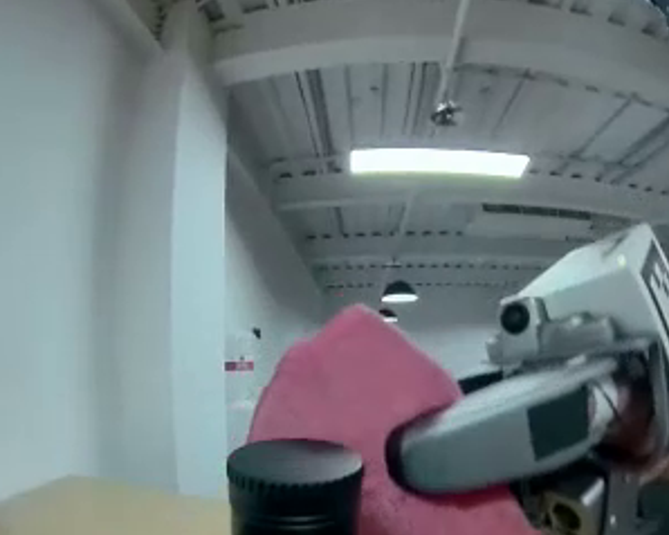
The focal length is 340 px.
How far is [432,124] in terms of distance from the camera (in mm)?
2067

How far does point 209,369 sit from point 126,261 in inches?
23.76

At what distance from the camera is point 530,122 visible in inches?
109.69

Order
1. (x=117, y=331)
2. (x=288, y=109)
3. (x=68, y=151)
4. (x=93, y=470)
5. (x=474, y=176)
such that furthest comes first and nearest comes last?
(x=474, y=176)
(x=288, y=109)
(x=117, y=331)
(x=68, y=151)
(x=93, y=470)

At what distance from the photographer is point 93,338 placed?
39.61 inches

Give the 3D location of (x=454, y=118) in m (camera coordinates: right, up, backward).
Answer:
(0.681, 0.863, -1.959)

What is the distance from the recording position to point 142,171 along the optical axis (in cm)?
132.0

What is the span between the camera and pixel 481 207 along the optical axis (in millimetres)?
3855

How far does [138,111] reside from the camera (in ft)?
4.590

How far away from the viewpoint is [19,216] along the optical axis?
765 mm

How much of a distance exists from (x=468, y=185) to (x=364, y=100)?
1489 mm

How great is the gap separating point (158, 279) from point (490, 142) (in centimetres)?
306.1

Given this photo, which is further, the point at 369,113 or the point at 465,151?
the point at 369,113

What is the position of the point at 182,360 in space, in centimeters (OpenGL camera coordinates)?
(-59.3, -34.6, -120.5)

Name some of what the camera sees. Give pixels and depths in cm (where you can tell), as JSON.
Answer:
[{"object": "cloth", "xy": [344, 434]}, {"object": "black cap", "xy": [295, 486], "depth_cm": 6.8}]

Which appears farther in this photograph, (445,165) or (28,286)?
(445,165)

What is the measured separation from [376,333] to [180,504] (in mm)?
837

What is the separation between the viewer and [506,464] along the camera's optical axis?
9.8 centimetres
